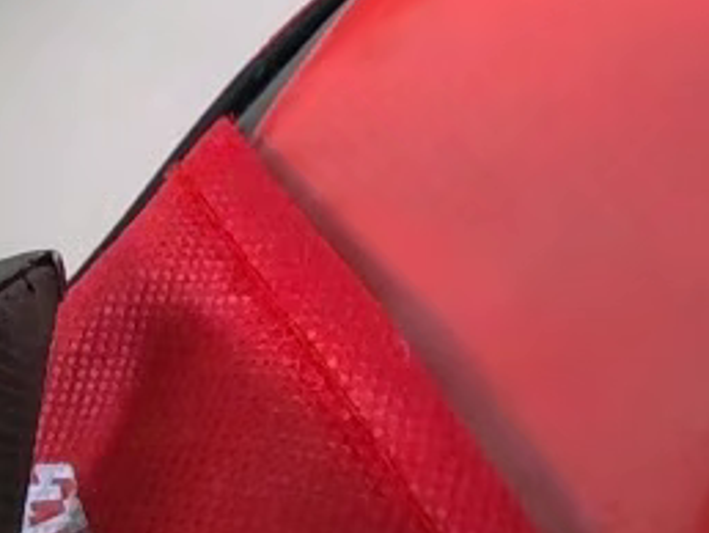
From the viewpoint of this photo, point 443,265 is 115 mm away.
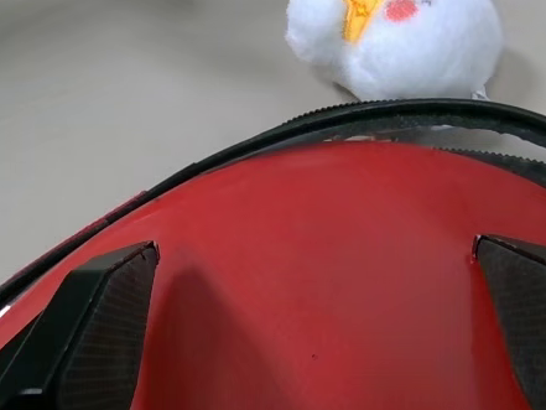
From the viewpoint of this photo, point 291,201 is 116 mm away.
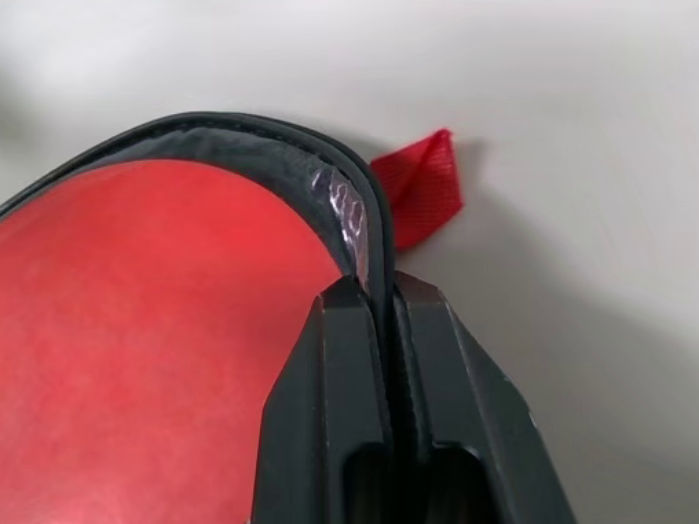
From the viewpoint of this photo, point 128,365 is 118 mm away.
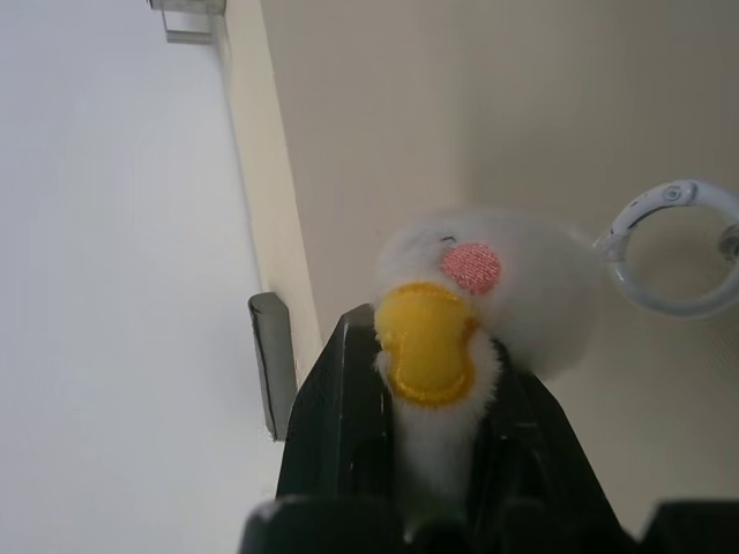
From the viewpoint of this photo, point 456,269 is 70 mm away.
